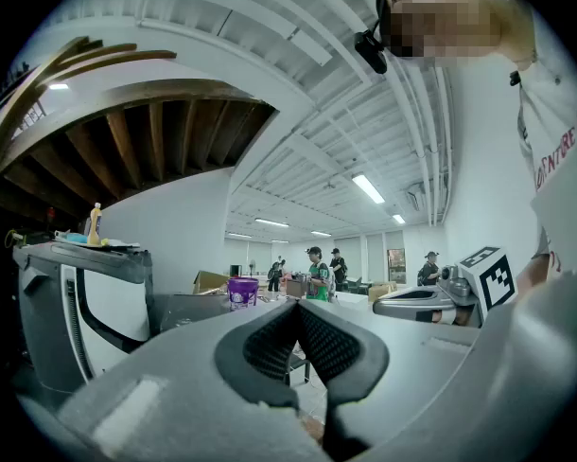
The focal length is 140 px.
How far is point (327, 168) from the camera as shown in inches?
75.09

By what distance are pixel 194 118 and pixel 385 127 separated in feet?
6.534

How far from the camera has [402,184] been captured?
2.251 m

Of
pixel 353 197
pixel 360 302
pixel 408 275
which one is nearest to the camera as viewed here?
pixel 360 302

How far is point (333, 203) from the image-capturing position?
3.409 m

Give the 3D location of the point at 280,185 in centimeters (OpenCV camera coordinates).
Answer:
(-16.5, -92.9, 280.8)

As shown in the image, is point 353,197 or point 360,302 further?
point 353,197

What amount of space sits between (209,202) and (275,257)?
422.9 cm

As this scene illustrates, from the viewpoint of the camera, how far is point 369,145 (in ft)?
5.146

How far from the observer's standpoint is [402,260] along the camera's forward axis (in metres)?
4.151

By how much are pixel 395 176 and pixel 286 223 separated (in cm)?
346.0

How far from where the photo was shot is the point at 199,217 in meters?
1.700

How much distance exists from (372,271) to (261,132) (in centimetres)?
540.2

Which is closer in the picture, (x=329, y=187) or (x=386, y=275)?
(x=329, y=187)

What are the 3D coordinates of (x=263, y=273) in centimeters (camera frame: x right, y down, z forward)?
(-102.1, 171.1, 564.0)

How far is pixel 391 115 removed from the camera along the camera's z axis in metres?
1.088

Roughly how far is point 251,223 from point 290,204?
5.985ft

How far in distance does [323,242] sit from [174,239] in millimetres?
5323

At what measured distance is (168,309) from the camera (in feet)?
1.733

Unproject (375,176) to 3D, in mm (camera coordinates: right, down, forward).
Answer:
(1534, -961, 2183)

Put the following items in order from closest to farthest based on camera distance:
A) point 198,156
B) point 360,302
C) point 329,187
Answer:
point 198,156, point 329,187, point 360,302

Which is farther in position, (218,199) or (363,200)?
(363,200)

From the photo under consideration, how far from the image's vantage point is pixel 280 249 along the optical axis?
19.152ft
